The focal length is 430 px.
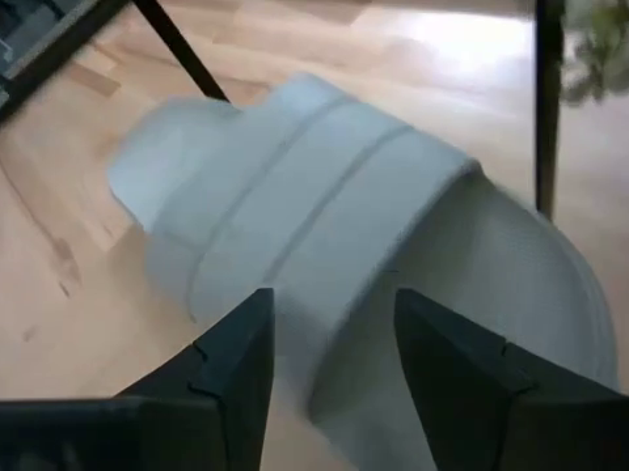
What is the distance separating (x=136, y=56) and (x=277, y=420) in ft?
1.581

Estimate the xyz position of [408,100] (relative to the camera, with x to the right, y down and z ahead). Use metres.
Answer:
(0.062, -0.090, 0.284)

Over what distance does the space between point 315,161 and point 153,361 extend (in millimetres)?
186

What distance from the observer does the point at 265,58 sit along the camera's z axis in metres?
0.386

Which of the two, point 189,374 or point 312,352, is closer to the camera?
point 189,374

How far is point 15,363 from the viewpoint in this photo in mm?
306

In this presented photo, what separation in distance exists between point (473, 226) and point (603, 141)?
0.119m

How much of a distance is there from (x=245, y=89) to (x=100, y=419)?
1.213 feet

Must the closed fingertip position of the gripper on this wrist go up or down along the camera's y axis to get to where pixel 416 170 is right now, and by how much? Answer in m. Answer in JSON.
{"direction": "up", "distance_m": 0.037}

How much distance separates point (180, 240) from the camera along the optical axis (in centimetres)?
13.6

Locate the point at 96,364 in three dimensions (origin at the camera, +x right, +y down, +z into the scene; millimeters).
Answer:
(-142, 84, 273)

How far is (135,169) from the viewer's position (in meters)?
0.233

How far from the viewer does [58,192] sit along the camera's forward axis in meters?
0.417

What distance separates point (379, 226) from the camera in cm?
11.9

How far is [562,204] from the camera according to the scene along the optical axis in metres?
0.204

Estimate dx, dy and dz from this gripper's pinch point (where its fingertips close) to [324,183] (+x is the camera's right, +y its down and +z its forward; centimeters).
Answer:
(-0.5, -3.3, 1.8)

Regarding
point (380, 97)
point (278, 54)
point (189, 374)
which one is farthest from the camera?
point (278, 54)

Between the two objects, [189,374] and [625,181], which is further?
[625,181]

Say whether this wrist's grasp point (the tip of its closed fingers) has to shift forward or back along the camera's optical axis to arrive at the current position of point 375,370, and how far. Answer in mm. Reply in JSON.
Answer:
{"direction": "forward", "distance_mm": 30}

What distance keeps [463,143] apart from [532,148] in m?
0.037

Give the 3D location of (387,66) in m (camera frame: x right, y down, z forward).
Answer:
(0.053, -0.124, 0.311)

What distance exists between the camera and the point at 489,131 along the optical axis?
243 millimetres

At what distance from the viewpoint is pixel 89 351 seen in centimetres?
28.2

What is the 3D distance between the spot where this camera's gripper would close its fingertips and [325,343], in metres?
0.012

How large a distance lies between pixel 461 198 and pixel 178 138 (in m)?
0.158

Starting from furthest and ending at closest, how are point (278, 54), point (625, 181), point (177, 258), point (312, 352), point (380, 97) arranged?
point (278, 54)
point (380, 97)
point (625, 181)
point (177, 258)
point (312, 352)

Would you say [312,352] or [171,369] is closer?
[171,369]
